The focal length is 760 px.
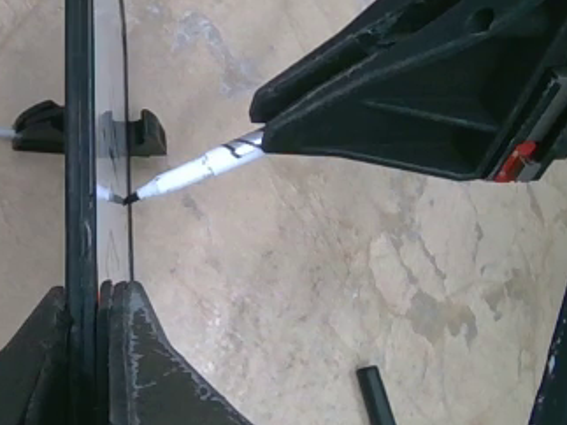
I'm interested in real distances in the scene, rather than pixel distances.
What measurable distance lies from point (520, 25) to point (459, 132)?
0.144 ft

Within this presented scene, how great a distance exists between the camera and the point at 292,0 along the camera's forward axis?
44.9 centimetres

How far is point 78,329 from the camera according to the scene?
11.6 cm

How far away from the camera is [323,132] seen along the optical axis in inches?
10.52

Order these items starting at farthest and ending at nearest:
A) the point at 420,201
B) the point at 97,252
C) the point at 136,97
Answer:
the point at 420,201
the point at 136,97
the point at 97,252

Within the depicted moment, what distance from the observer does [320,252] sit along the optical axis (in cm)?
41.7

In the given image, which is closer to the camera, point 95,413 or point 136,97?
point 95,413

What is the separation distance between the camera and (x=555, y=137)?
27.0cm

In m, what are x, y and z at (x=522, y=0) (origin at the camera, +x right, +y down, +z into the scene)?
(0.068, -0.062, 0.233)

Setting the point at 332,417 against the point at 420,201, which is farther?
the point at 420,201

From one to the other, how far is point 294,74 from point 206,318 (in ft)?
0.488

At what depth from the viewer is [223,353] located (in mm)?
372

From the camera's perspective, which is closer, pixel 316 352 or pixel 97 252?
pixel 97 252

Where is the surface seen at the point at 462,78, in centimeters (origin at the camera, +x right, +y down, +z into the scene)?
(5.7, -4.4, 26.1)

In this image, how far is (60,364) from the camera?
0.101 m

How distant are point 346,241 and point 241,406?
110 mm

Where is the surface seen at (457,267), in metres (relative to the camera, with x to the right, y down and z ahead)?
(0.098, 0.031, 0.465)

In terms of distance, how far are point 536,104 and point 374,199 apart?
19.1 cm

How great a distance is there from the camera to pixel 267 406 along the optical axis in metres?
0.378

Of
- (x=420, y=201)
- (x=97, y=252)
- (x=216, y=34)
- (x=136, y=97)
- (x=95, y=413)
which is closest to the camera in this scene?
(x=95, y=413)

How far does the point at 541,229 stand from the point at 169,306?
26.2cm

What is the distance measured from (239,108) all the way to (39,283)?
14.7 centimetres

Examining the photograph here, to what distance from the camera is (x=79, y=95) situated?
0.136m
